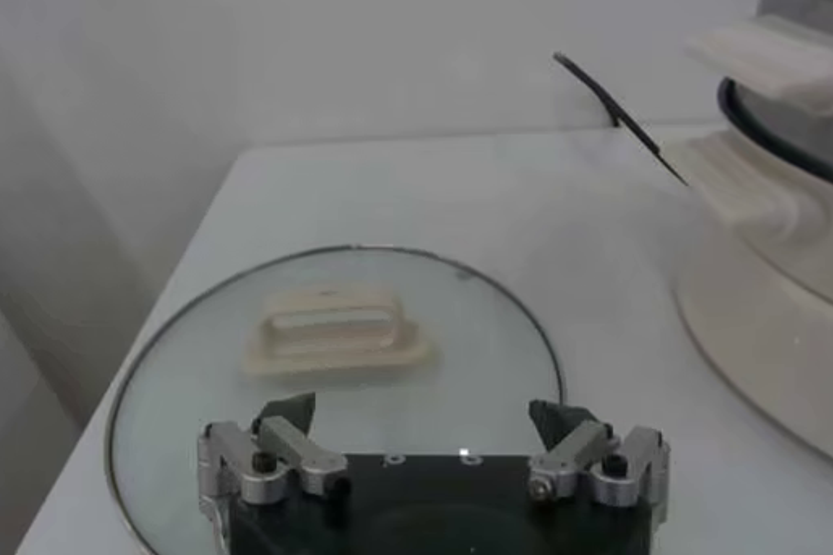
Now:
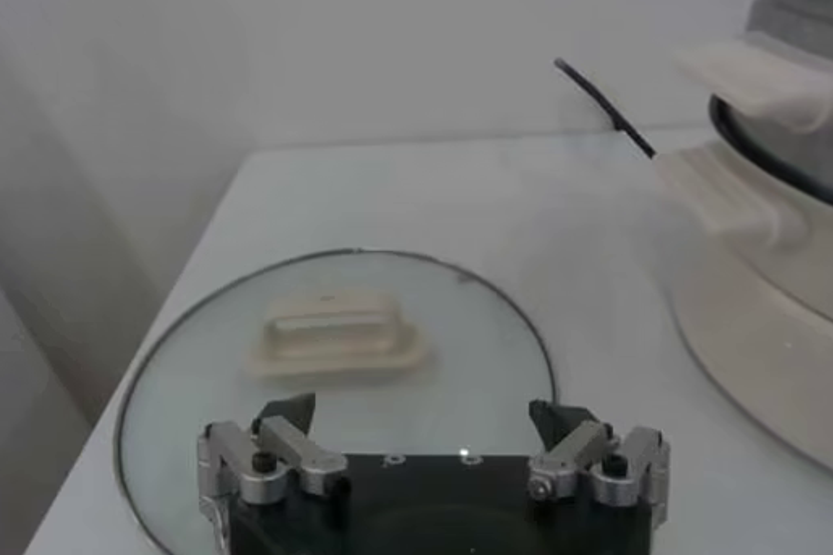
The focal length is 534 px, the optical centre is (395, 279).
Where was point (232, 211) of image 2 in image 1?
[226, 207]
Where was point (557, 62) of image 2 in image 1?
[556, 55]
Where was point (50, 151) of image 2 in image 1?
[39, 148]
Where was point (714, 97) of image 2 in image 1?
[725, 83]
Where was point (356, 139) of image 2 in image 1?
[352, 136]
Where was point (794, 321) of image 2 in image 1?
[810, 313]
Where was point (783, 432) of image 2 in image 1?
[797, 428]
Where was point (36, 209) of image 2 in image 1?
[24, 208]
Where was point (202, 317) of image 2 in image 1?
[197, 315]
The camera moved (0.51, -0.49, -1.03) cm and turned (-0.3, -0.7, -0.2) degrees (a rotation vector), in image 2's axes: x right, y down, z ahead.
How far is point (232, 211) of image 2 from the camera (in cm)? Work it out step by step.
Match in image 1: (226, 207)
Lens distortion: small
With the camera's turn undone = (226, 207) rotated by (0.3, 0.7, 0.2) degrees = (233, 204)
Disparity in y = 204 - 211 = -7 px, too small to triangulate
Depth by eye: about 53.2 cm
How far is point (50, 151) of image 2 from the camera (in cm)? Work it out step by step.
Match in image 1: (39, 148)
Lens distortion: small
With the camera's turn undone = (39, 148) rotated by (0.3, 0.7, 0.2) degrees = (48, 145)
Disparity in y = 145 - 151 = -6 px, too small to triangulate
Depth by eye: about 63.7 cm
